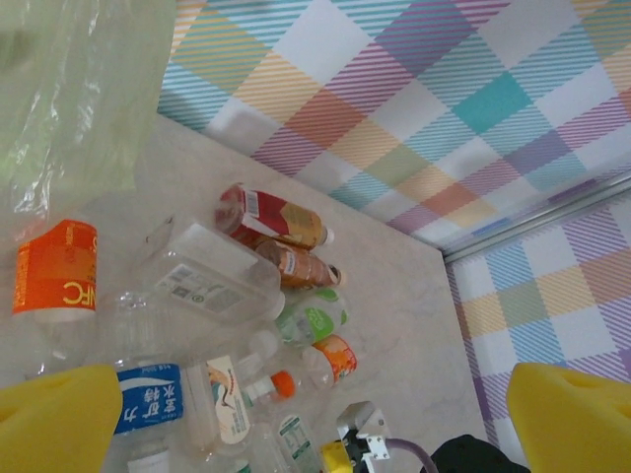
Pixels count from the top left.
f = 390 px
which way to slide the white barcode label at pixel (250, 196) so it lines up with the gripper, left or right in the photo?

right

Tell me: right or left, which direction moves the gripper toward the bottle at pixel (250, 216)?

left

